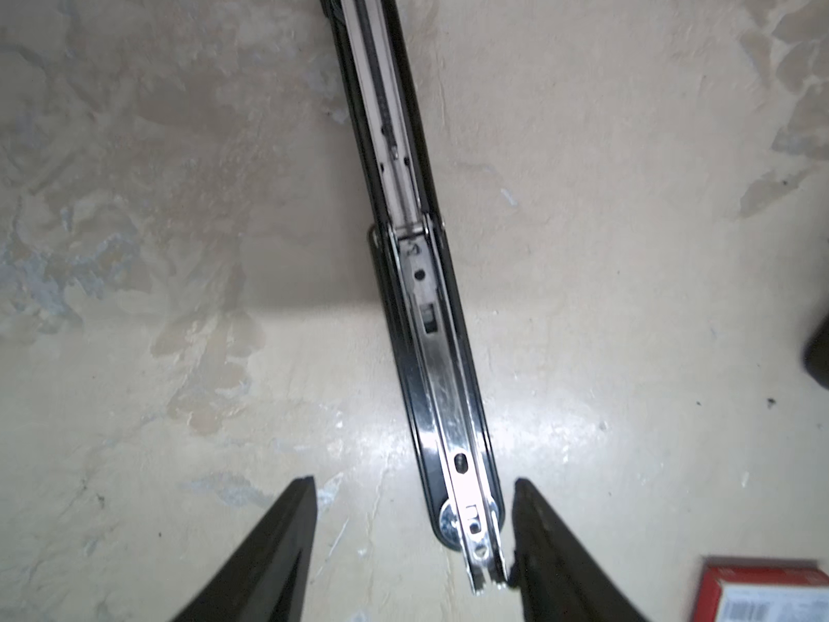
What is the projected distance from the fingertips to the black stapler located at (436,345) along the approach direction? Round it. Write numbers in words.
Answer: five centimetres
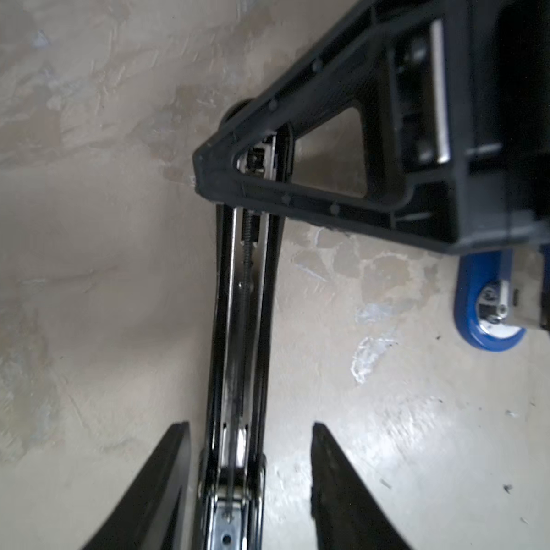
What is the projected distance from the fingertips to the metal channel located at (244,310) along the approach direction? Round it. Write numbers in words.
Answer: five centimetres
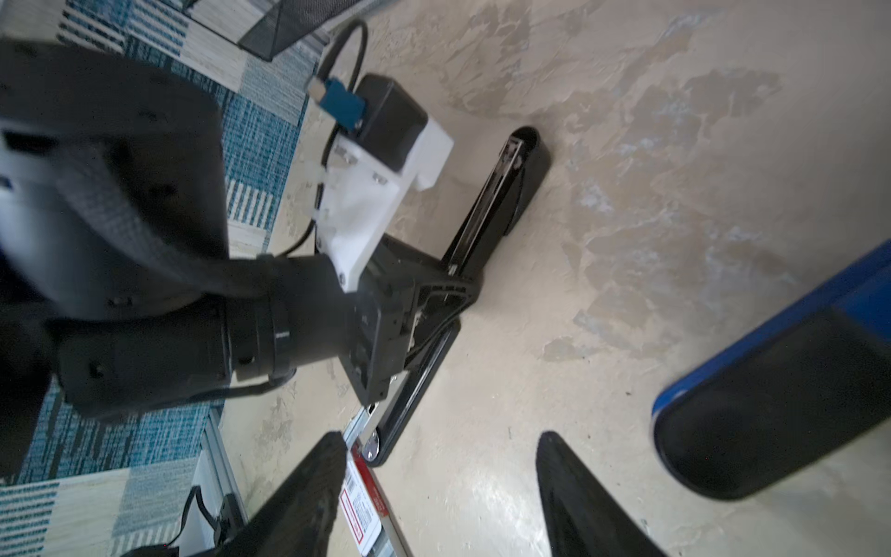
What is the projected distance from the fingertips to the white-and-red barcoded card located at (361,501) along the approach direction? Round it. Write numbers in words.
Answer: ten centimetres
